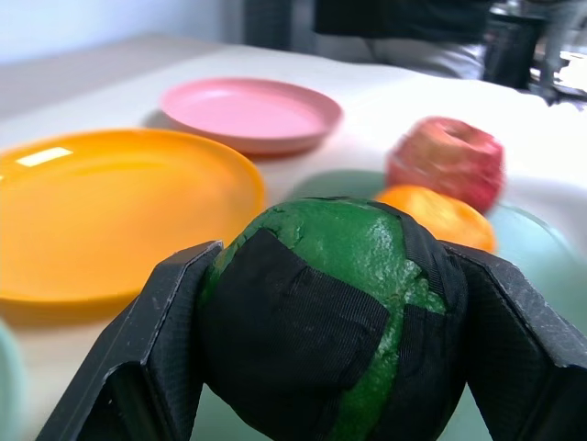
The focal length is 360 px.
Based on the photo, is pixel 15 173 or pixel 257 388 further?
pixel 15 173

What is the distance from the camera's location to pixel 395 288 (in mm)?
64

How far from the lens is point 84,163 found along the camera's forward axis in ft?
0.964

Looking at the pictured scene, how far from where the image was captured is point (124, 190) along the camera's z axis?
27.4 cm

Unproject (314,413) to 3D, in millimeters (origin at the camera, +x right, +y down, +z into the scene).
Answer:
(3, 33, 62)

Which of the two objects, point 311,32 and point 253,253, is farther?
point 311,32

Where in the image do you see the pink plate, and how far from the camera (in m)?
(250,111), 0.439 m

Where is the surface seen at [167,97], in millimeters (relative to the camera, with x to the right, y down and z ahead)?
(-145, -142, 409)

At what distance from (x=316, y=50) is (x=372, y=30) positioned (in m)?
0.139

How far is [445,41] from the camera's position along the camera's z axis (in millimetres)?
836

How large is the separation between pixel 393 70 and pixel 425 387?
91.2 cm

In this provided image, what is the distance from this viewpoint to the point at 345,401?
6.0 centimetres

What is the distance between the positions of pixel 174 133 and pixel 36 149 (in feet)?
0.351

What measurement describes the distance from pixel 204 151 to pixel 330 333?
0.279 metres

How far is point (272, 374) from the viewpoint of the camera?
0.204 feet

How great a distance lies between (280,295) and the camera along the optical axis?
0.209 feet

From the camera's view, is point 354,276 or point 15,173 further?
point 15,173

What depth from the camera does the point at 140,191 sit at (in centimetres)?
27.5
